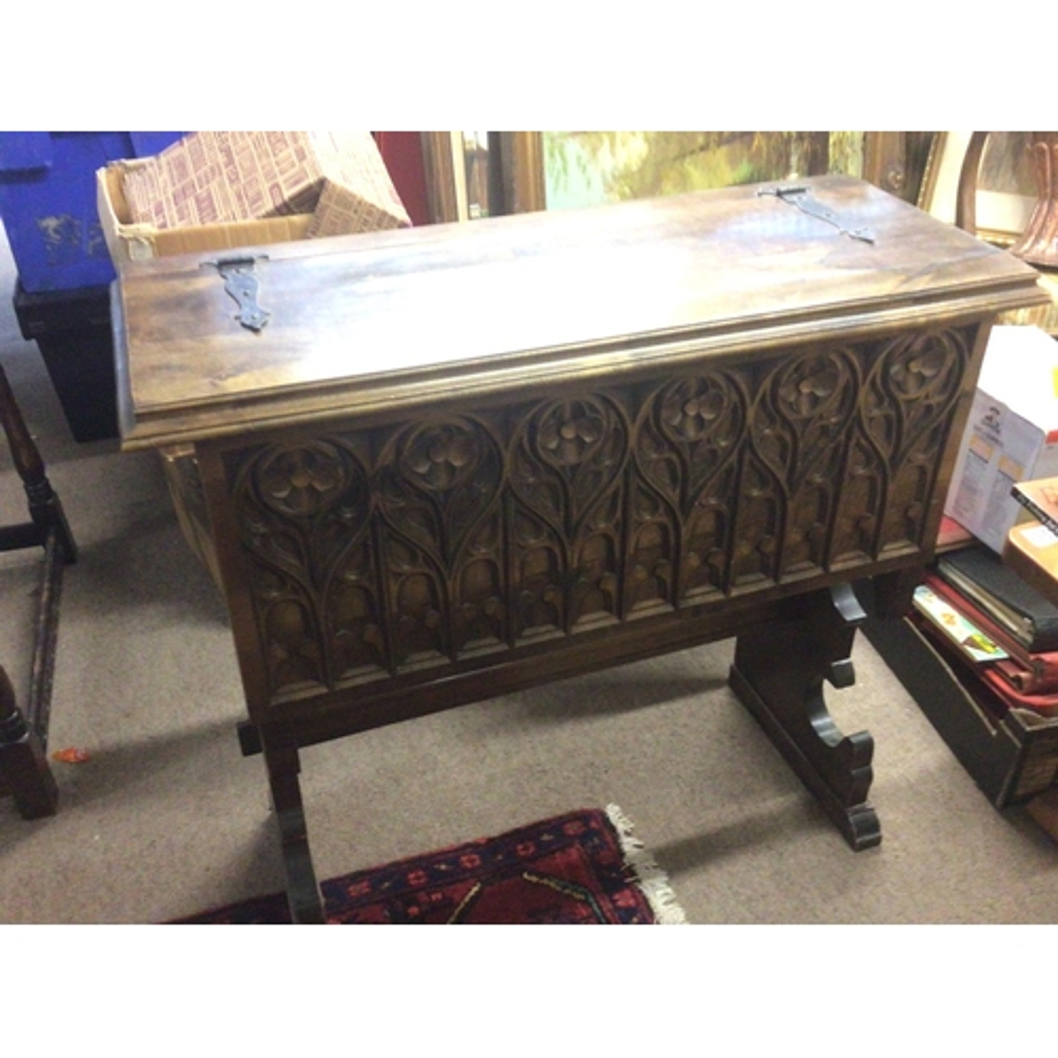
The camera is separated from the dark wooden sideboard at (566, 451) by 1.474 metres.
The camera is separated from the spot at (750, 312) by 1.460 metres.
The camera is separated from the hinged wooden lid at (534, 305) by 1.487 metres.
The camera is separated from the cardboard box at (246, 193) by 2.012 metres.
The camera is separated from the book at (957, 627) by 1.961 metres.
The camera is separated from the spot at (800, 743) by 1.913 metres.
